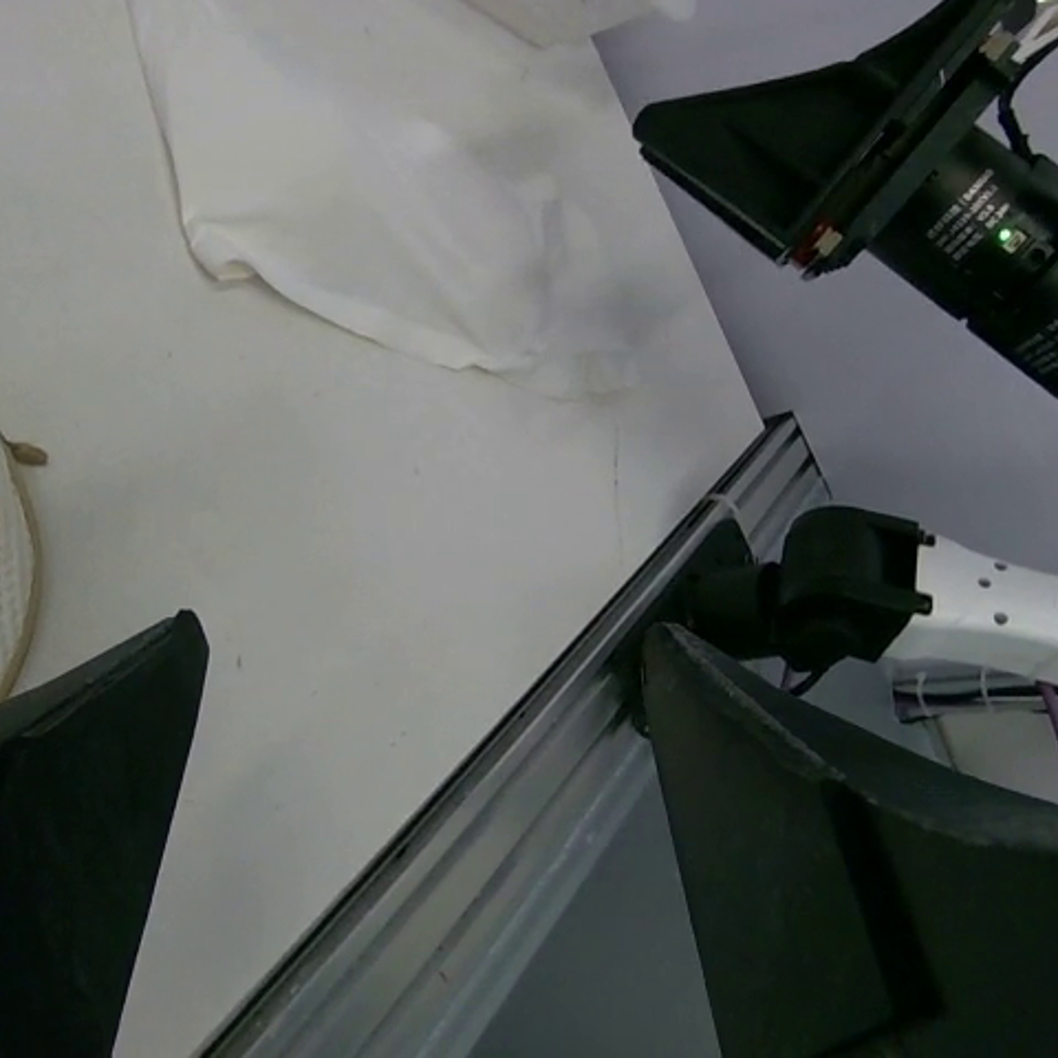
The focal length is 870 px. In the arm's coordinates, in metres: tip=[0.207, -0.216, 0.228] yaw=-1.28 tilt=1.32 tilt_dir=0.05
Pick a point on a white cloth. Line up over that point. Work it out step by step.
White cloth: pixel (358, 142)
Where the gripper would land: (19, 732)
Gap right in the picture: about 0.119 m
Gap up in the picture: about 0.332 m
Picture right, in the arm's axes = (cos(yaw), sin(yaw)) = (cos(-1.28), sin(-1.28)) = (0.287, -0.958)
Picture up, in the arm's axes = (-sin(yaw), cos(yaw)) = (0.958, 0.287)
Move = gap right * picture right + gap up * picture up = 0.119 * (0.287, -0.958) + 0.332 * (0.958, 0.287) = (0.352, -0.019) m
Target = tip + move = (0.207, -0.216) + (0.352, -0.019) = (0.559, -0.235) m
Distance to move = sqrt(0.352^2 + (-0.019)^2) = 0.353 m
Already lined up (within 0.02 m)? 0.353 >= 0.02, so no
